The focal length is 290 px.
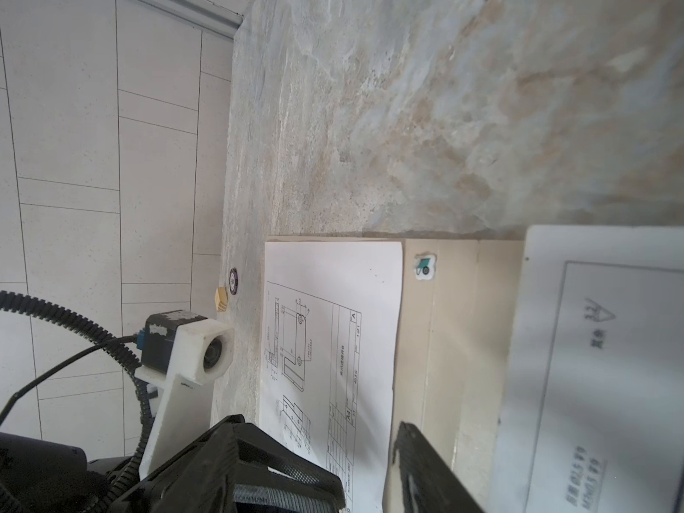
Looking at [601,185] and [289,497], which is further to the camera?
[289,497]

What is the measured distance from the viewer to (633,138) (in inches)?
3.68

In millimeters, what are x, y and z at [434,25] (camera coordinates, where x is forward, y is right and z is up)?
(153, 45, 106)

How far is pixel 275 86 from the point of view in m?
0.330

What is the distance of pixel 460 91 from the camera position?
0.458 feet

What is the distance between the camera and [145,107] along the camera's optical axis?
49.2 cm

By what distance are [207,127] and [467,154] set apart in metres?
0.557

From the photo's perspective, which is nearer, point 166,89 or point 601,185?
point 601,185

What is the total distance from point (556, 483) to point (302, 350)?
0.192 meters

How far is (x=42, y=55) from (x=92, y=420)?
0.615m

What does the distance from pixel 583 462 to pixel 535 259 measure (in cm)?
6.2

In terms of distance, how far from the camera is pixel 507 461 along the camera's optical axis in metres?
0.113

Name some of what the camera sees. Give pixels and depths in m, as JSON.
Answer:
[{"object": "small white sticker", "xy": [426, 267], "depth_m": 0.147}]

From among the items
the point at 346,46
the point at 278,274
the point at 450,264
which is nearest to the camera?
the point at 450,264

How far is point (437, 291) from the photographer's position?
0.142 m

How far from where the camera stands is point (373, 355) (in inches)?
6.95

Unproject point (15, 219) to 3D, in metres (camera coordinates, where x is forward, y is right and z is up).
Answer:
(0.424, -0.530, 0.059)

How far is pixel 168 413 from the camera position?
0.530 ft
